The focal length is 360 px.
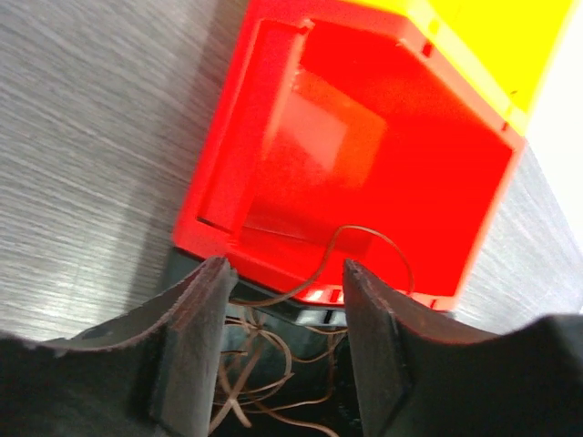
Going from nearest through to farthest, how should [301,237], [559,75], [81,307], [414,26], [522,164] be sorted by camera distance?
[414,26], [81,307], [301,237], [559,75], [522,164]

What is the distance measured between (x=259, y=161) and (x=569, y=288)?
0.799m

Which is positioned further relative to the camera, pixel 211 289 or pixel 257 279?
pixel 257 279

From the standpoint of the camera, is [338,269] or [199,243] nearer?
[199,243]

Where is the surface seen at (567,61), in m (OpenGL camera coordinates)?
(0.255, 0.147, -0.327)

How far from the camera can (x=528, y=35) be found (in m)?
0.219

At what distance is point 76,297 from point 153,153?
0.078 metres

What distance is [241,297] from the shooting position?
14.9 centimetres

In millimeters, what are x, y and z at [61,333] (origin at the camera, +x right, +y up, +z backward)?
(-111, -54, -169)

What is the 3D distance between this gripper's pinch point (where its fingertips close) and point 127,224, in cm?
8.2

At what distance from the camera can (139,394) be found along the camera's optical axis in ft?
0.190

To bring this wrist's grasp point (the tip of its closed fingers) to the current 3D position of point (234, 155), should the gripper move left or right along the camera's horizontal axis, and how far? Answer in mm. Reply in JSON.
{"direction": "left", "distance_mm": 21}

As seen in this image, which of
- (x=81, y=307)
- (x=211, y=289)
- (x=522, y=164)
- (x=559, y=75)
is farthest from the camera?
(x=522, y=164)

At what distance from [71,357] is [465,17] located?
0.986 ft

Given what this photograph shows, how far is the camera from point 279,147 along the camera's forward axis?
0.210 meters

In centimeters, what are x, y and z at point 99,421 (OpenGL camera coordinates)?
(-2.8, -2.9, -5.1)

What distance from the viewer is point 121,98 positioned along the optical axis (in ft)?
0.513

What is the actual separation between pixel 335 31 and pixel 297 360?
22.2 centimetres

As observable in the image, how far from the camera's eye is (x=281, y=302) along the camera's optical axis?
14.4 centimetres

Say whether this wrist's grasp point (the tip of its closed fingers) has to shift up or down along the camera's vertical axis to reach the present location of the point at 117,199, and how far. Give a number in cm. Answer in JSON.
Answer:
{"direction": "up", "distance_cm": 2.8}

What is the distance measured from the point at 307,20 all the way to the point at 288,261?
0.101m

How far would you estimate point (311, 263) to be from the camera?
0.596 feet

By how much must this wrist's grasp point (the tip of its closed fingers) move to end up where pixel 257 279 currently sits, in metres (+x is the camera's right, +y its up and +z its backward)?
(-0.011, -0.006, 0.004)

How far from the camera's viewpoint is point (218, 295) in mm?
117

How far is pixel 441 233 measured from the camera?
0.237 metres

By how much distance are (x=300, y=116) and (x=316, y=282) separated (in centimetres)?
11.0

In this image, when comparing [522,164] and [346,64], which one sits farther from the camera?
[522,164]
